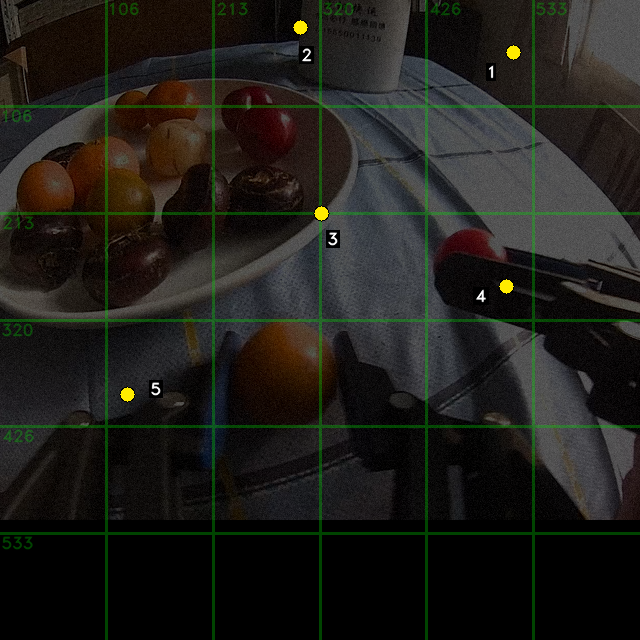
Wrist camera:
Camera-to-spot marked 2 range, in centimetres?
33 cm

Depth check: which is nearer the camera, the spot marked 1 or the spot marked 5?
The spot marked 5

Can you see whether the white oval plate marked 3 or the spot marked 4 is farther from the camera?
The white oval plate marked 3

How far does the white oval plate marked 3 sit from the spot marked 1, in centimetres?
155 cm

